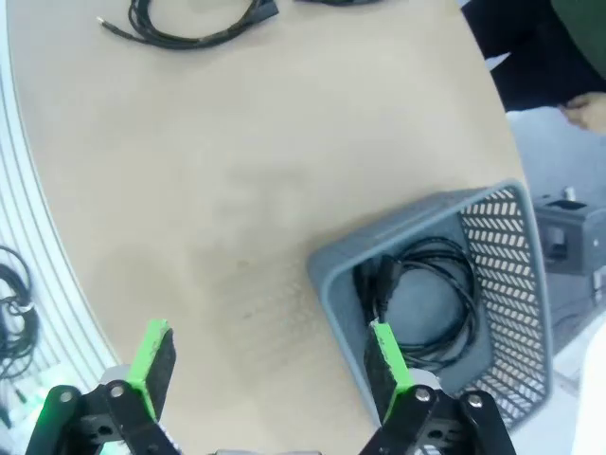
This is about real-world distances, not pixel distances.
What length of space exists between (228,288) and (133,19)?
1.098ft

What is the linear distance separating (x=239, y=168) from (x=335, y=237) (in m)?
0.130

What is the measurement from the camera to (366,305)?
1.234ft

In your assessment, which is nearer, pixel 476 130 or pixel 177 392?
pixel 177 392

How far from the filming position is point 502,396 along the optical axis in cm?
37.8

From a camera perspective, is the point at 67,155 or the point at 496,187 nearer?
the point at 496,187

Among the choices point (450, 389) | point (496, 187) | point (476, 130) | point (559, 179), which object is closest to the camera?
point (496, 187)

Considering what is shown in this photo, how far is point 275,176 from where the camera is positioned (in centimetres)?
36.5

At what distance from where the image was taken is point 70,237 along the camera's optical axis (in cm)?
33.3

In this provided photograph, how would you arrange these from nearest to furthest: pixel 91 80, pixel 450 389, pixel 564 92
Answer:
pixel 91 80, pixel 450 389, pixel 564 92

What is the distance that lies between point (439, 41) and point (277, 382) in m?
0.481

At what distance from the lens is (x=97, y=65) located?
1.036 ft

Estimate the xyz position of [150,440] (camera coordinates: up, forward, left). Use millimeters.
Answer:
(-54, 74, 41)

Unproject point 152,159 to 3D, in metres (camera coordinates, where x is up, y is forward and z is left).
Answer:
(0.083, 0.341, 0.161)

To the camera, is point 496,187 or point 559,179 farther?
point 559,179

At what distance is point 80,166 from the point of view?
1.074ft

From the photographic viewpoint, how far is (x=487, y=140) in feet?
1.326

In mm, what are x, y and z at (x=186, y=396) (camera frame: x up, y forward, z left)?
(-195, 374, 142)

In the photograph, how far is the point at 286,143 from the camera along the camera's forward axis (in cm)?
36.3

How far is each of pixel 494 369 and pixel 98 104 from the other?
62.9 centimetres

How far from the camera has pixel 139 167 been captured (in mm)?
340

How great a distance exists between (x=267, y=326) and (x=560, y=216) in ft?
4.396

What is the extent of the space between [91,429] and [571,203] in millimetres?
1721
